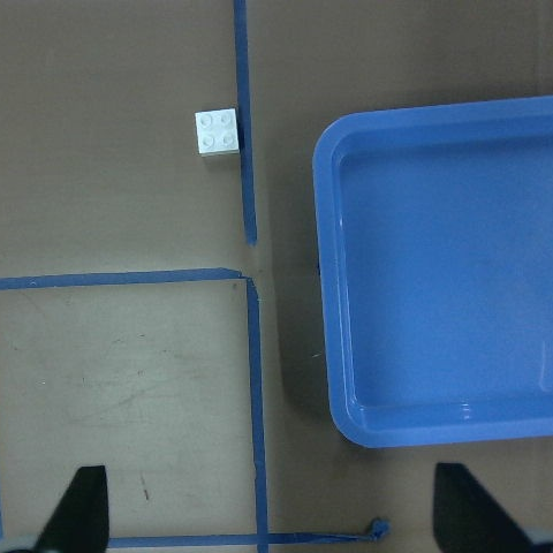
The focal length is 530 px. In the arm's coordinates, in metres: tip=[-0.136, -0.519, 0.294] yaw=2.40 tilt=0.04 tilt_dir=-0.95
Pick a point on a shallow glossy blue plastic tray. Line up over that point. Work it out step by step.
Shallow glossy blue plastic tray: pixel (457, 210)
Where the gripper would land: (261, 312)
Gap right in the image ≈ 0.162 m
Gap up in the image ≈ 0.086 m
Image right, in the arm's axes = (cos(yaw), sin(yaw)) = (cos(2.40), sin(2.40)) = (-0.737, 0.675)
Image up, in the arm's axes = (-sin(yaw), cos(yaw)) = (-0.675, -0.737)
Move = gap right × image right + gap up × image up = 0.162 × (-0.737, 0.675) + 0.086 × (-0.675, -0.737) = (-0.177, 0.046) m
Target = tip + move = (-0.136, -0.519) + (-0.177, 0.046) = (-0.313, -0.473) m
Distance to move = √((-0.177)² + 0.046²) = 0.183 m
Lined up before moving (within 0.02 m)? 0.183 ≥ 0.02, so no
